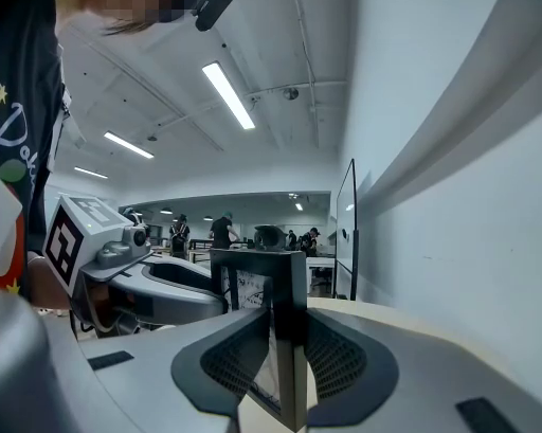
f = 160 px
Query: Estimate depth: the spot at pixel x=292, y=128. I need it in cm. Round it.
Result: 290 centimeters
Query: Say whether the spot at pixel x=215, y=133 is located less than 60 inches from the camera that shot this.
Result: no
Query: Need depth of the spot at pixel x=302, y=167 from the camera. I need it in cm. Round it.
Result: 333 centimeters
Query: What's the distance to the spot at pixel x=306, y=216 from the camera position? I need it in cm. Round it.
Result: 427 centimeters
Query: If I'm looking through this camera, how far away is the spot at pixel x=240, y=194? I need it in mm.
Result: 3673 millimeters
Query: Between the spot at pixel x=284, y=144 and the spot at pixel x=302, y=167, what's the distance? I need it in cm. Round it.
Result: 69 centimeters
